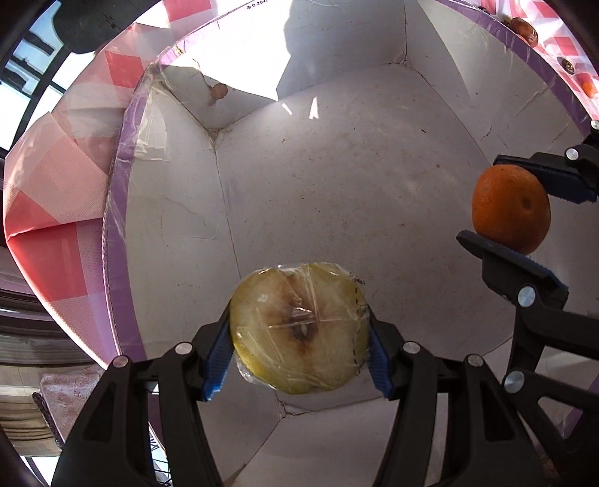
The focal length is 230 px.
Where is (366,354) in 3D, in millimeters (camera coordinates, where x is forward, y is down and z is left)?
(88, 46, -29)

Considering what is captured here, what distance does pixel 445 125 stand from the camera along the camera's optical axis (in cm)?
15.7

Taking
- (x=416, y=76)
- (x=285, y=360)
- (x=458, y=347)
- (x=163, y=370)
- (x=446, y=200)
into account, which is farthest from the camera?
(x=416, y=76)

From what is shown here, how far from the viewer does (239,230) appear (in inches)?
7.68

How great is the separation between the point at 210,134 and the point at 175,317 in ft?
0.640

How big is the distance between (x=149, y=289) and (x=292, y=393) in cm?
8.6

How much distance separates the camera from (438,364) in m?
0.068

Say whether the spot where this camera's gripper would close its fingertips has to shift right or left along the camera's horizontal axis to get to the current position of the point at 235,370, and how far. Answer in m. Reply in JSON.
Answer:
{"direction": "left", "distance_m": 0.041}

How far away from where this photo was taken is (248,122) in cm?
21.4

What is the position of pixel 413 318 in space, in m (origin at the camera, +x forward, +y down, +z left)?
(0.144, 0.050, -0.081)

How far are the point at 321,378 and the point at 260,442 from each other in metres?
0.090

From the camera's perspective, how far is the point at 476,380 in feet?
0.166

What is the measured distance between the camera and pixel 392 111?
0.570ft

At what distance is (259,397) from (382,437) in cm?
9.2

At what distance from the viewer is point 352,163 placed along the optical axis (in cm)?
17.7

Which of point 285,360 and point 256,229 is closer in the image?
point 285,360

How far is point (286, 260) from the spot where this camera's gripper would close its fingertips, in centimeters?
5.4

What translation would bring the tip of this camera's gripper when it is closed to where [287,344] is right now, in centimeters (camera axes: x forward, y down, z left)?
(-4.2, 0.5, 0.4)

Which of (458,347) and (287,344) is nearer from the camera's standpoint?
(287,344)

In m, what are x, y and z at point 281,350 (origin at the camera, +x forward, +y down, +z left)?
(0.087, 0.042, 0.007)

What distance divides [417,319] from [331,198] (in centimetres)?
11.2

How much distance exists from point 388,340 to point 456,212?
124mm

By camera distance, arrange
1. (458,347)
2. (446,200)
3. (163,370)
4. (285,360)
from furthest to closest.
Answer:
1. (446,200)
2. (458,347)
3. (285,360)
4. (163,370)

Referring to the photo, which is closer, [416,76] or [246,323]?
[246,323]

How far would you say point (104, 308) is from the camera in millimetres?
84

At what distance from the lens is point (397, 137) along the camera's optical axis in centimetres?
16.9

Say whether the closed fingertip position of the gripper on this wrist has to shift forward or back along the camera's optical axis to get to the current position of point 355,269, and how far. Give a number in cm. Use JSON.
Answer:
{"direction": "forward", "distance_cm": 3.2}
